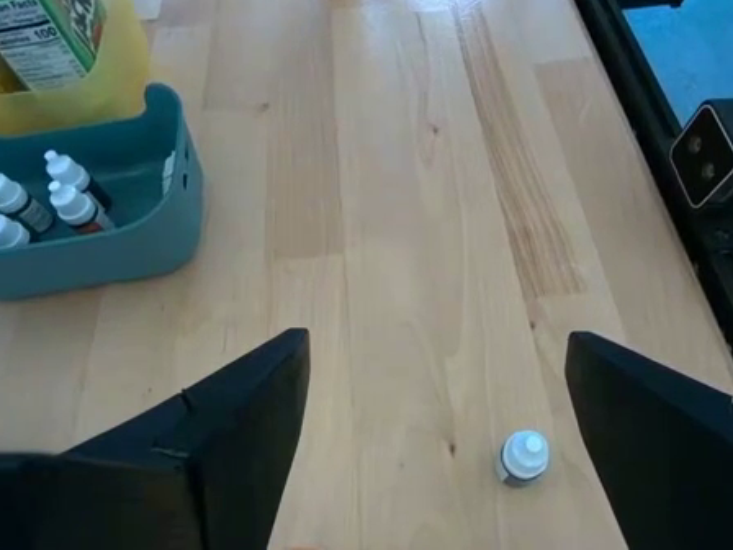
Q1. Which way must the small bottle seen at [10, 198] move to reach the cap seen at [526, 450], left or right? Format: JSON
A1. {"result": "right"}

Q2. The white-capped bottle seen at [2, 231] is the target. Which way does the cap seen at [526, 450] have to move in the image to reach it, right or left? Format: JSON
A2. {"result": "left"}

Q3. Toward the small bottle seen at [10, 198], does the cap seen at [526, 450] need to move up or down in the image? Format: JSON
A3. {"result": "up"}

